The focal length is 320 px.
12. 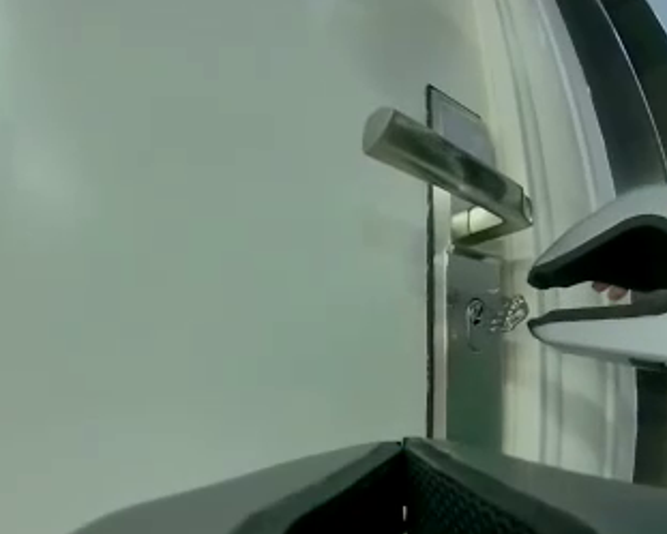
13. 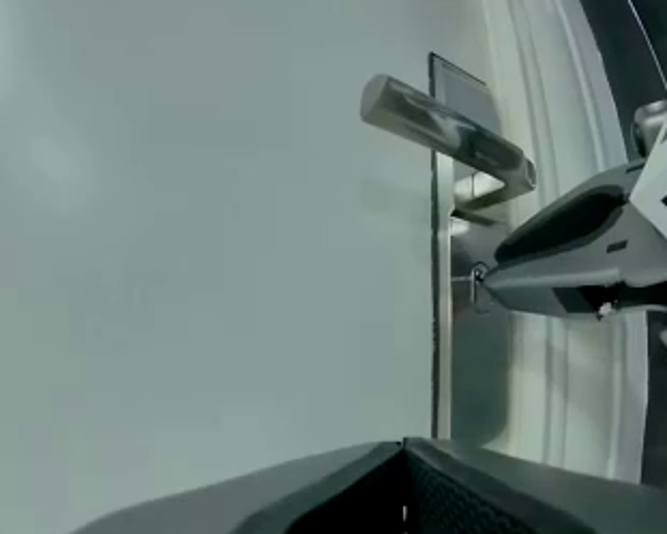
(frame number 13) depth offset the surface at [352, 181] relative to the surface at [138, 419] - 6 cm
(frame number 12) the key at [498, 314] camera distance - 22 cm
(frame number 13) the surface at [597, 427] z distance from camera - 21 cm
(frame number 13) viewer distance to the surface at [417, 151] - 22 cm
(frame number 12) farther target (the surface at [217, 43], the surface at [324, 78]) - the surface at [324, 78]
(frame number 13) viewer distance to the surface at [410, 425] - 19 cm
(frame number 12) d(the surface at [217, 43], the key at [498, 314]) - 27 cm
